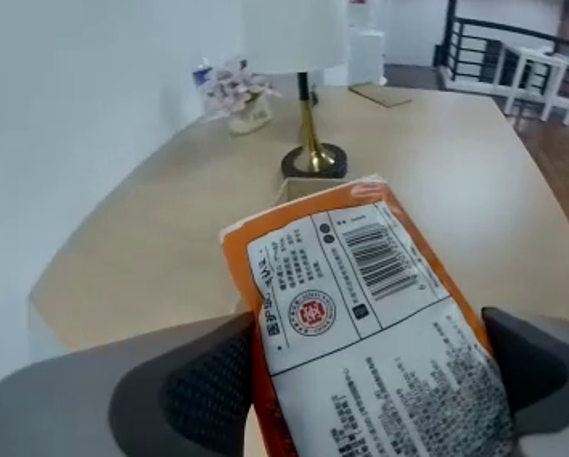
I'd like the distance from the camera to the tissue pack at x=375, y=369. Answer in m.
0.06 m
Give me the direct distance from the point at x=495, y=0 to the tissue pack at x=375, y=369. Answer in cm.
615 cm
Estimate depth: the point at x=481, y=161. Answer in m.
0.39 m
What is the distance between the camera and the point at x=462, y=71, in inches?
107 in
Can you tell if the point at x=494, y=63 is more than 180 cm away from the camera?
Yes
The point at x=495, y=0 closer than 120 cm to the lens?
No
